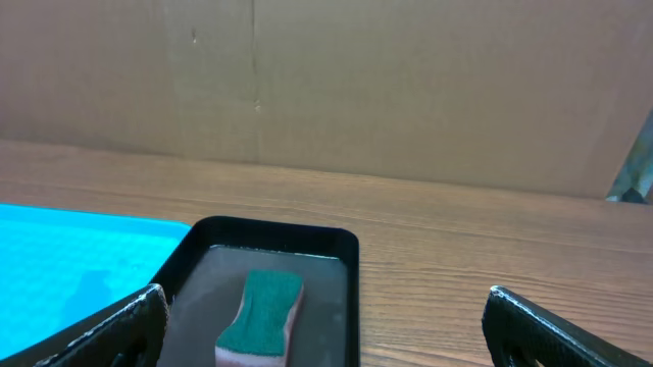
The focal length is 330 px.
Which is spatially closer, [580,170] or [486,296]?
[486,296]

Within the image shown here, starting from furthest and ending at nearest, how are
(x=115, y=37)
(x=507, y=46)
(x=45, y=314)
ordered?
(x=115, y=37), (x=507, y=46), (x=45, y=314)

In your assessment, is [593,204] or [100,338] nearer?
[100,338]

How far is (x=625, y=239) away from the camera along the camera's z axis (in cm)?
49.3

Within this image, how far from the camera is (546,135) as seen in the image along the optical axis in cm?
57.4

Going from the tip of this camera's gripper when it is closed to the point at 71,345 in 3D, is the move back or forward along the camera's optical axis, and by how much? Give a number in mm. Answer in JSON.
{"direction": "back", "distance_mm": 33}

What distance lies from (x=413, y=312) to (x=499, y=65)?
420 mm

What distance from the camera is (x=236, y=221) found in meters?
0.392

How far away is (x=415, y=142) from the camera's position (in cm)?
60.2

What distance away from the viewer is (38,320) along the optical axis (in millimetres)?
290

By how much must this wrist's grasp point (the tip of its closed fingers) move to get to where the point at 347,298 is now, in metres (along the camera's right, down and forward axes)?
(0.025, 0.084, 0.245)

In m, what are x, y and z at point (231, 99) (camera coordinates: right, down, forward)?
(-0.166, -0.149, 0.594)

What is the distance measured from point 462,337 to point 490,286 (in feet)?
0.302

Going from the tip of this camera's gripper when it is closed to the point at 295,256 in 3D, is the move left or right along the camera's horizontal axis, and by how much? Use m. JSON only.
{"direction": "left", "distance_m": 0.034}

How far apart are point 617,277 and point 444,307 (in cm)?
25.0

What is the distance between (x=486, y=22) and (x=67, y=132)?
0.804 metres

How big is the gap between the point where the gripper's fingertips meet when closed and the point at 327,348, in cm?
22.1

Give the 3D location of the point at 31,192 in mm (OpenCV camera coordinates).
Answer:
(-441, 15, 494)

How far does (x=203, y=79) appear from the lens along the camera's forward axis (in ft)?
1.910

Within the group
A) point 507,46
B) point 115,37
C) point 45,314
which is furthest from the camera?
point 115,37

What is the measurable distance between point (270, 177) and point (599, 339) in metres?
0.555

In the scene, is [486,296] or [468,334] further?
[486,296]

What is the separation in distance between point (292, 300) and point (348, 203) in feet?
0.830

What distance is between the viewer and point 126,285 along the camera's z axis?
33.4 cm

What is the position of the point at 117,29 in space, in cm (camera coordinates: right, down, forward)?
(-35.1, -26.1, 55.9)

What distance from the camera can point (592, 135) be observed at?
0.566 metres

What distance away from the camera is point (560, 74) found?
0.527 meters
